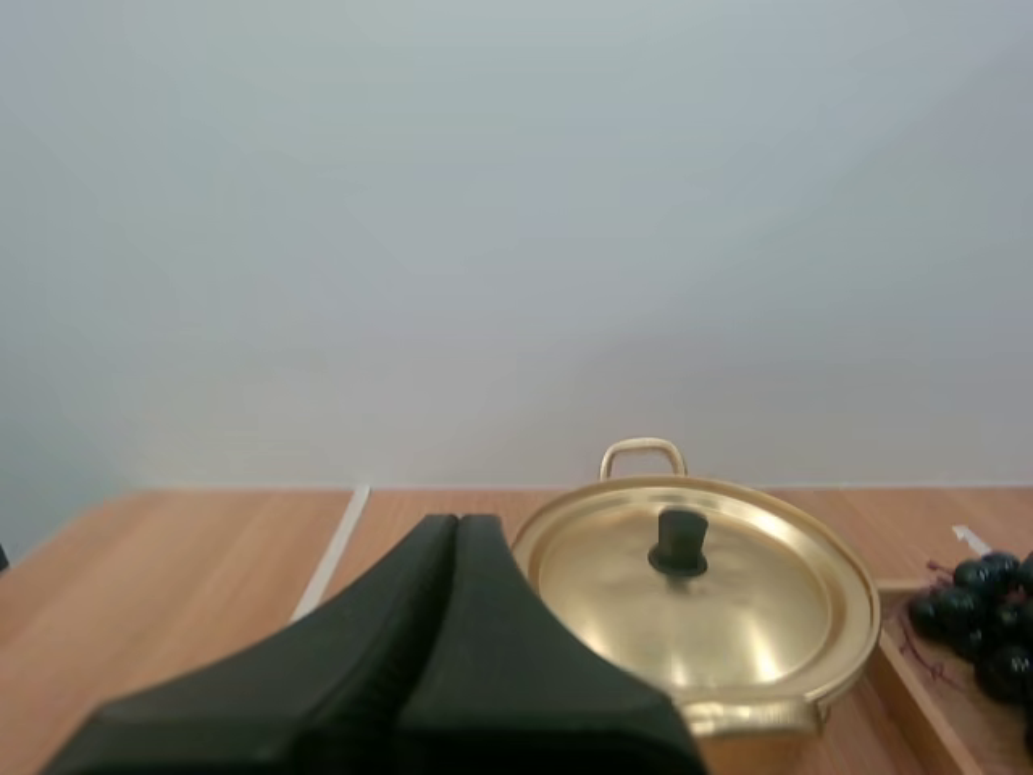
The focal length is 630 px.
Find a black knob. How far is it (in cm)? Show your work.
Position in the image: (678, 541)
Edges: (674, 576), (687, 511)
Span in pixels = √((687 - 674)² + (576 - 511)²) = 66 px
True span ≈ 3.1 cm
Distance from the camera = focal length · true span / span in pixels = 630 · 3.1 / 66 = 29.6 cm
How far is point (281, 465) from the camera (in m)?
0.518
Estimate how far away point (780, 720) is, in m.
0.196
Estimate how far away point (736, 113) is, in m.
0.414
